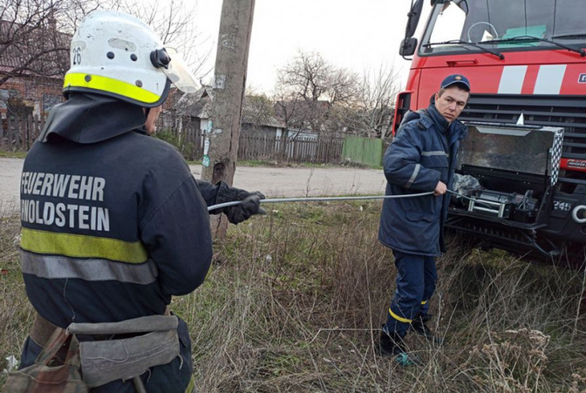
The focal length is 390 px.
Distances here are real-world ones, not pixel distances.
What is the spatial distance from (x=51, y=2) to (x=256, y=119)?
14.8 m

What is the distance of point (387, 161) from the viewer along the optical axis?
2643 mm

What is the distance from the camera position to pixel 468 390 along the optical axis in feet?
7.98

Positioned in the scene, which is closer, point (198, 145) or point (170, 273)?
point (170, 273)

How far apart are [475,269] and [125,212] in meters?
4.10

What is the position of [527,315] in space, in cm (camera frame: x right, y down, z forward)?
(181, 92, 301)

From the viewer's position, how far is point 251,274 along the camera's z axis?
326 cm

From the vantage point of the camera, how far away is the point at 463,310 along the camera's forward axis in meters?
3.47

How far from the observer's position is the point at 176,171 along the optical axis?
120 centimetres

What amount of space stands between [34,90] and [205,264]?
12.7 meters

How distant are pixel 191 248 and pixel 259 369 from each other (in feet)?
5.44

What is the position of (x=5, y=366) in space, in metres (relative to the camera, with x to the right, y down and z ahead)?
(-1.69, 1.00, 2.30)

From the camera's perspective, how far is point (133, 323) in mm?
1247

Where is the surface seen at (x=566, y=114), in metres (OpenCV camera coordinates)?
(2.08, -0.62, 2.96)

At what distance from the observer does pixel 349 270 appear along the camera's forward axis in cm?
341

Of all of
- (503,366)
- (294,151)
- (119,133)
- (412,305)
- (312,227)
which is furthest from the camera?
(294,151)

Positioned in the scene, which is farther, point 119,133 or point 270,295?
point 270,295

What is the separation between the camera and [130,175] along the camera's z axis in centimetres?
115

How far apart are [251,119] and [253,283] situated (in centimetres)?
2074

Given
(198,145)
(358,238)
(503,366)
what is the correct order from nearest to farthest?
(503,366), (358,238), (198,145)

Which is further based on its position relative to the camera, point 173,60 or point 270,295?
point 270,295

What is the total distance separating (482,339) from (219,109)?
120 inches

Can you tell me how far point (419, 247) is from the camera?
8.61ft
